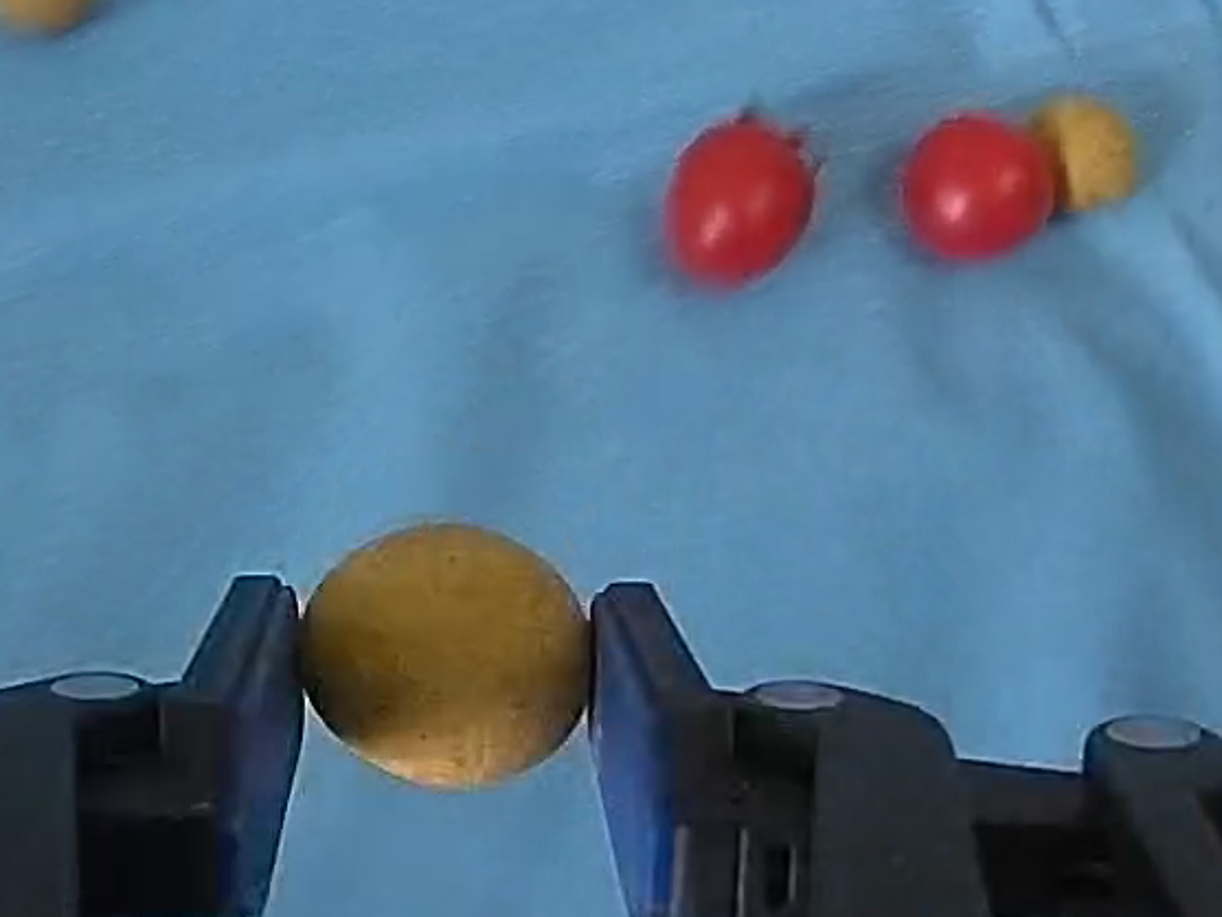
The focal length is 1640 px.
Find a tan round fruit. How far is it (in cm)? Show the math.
Pixel: (444, 687)
Endpoints: (445, 523), (445, 790)
Size in pixels = 790 - 523 = 267 px
True size ~ 2.3 cm
Distance = focal length * true size / size in pixels = 1640 * 2.3 / 267 = 14.1 cm
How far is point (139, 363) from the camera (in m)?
0.301
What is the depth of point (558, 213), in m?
0.323
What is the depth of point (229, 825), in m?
0.097
